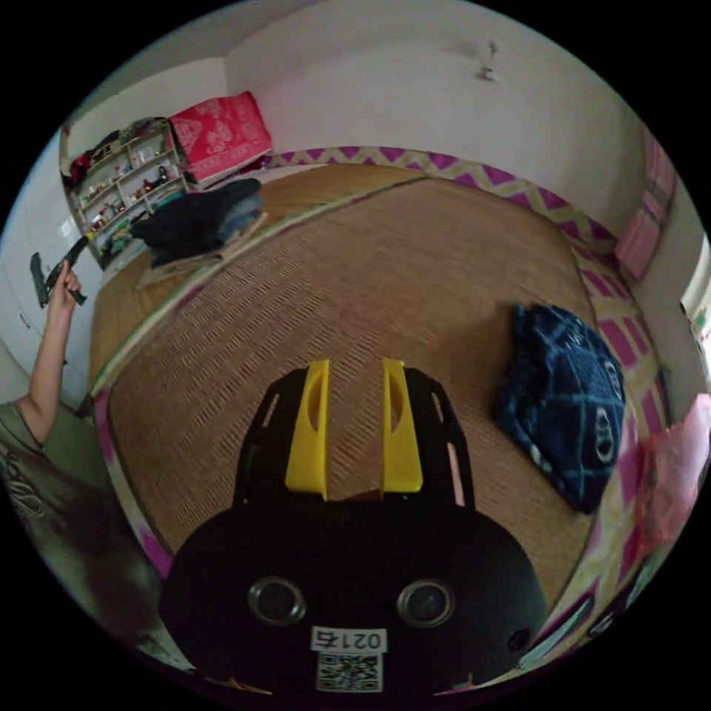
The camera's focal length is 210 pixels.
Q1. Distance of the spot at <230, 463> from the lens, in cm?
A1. roughly 26.7 centimetres

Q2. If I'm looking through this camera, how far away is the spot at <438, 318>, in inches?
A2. roughly 16.6 inches

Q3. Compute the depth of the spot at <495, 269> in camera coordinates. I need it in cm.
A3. roughly 53.5 centimetres

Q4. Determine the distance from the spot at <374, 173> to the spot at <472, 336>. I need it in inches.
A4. roughly 66.8 inches

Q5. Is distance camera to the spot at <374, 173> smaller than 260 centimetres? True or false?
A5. true

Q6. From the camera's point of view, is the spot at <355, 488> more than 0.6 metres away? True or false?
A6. false

